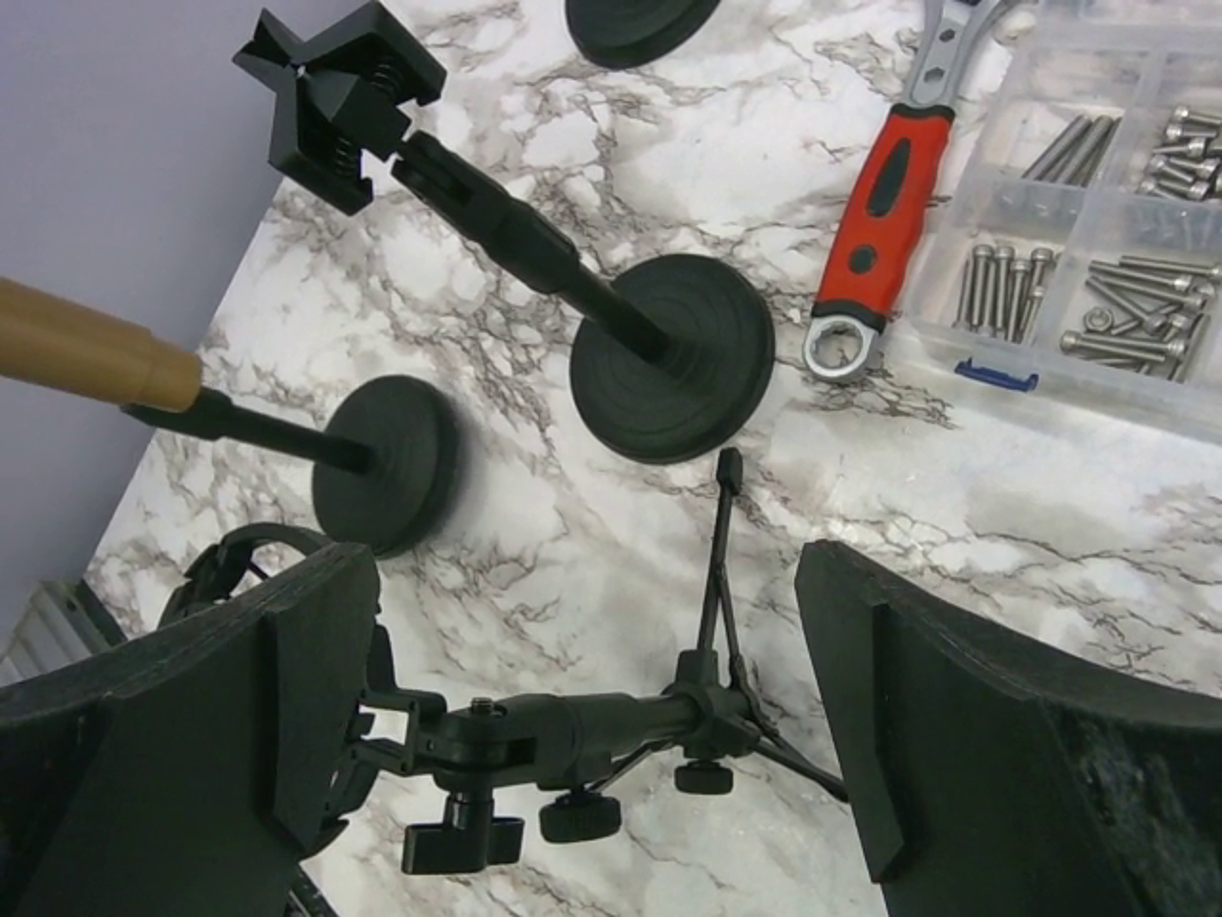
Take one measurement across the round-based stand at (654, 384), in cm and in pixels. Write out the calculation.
Physical size: about 10.6 cm
Edges: (607, 446), (738, 275)
Size in the image = sqrt((738 - 607)^2 + (446 - 275)^2) = 215 px
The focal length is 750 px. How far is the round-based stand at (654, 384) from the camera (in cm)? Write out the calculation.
Distance from the camera = focal length * physical size / size in the image = 750 * 10.6 / 215 = 37.0 cm
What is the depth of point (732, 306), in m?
0.360
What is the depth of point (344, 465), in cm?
42.7
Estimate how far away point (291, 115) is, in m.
0.200
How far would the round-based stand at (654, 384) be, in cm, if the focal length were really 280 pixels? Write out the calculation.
Distance from the camera = focal length * physical size / size in the image = 280 * 10.6 / 215 = 13.8 cm
